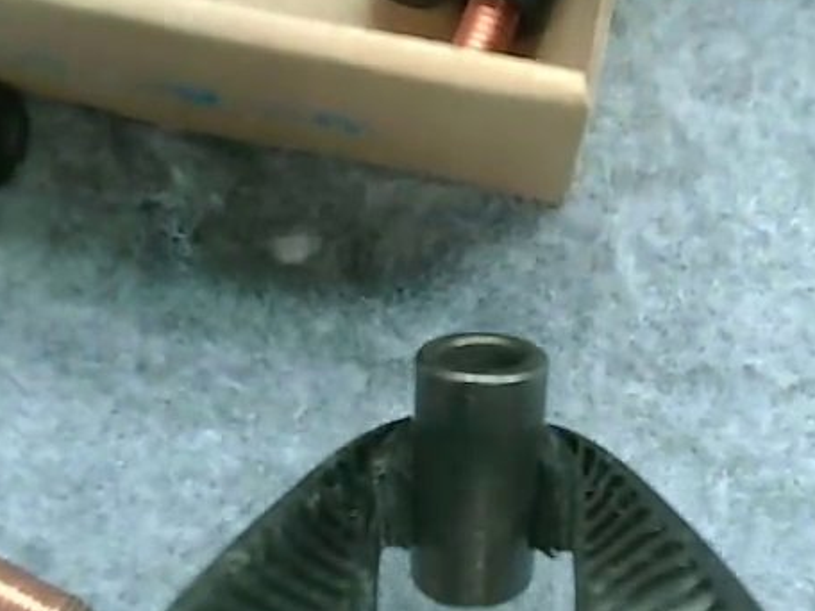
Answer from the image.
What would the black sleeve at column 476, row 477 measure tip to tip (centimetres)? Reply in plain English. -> Lengthwise, the black sleeve at column 476, row 477 comes in at around 3.8 cm.
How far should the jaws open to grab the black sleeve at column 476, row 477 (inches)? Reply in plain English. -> The black sleeve at column 476, row 477 has a width of 0.7 in.
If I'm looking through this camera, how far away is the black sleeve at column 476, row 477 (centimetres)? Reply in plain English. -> The black sleeve at column 476, row 477 appears at a camera distance of 10.7 cm.
